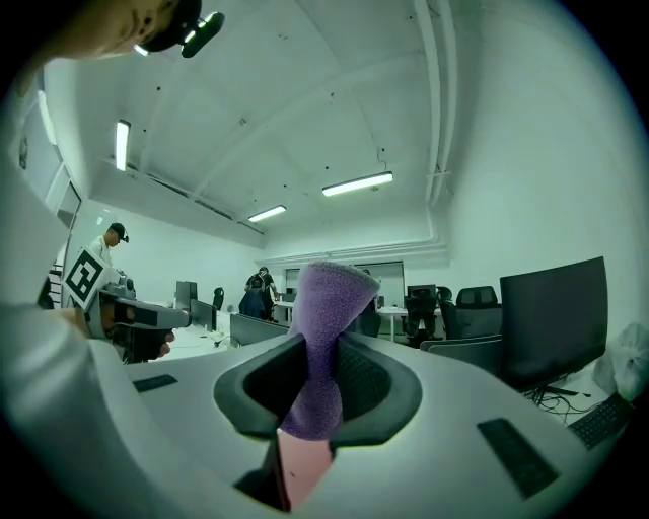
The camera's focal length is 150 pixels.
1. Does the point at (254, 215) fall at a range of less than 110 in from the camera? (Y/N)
N
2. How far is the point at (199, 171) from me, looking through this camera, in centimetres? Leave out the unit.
255.9
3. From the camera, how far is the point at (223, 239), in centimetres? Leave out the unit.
406.1
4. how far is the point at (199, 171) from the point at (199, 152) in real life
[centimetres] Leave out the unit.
58.7
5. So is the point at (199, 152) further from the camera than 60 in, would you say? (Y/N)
Y
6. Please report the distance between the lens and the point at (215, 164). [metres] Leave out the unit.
2.316
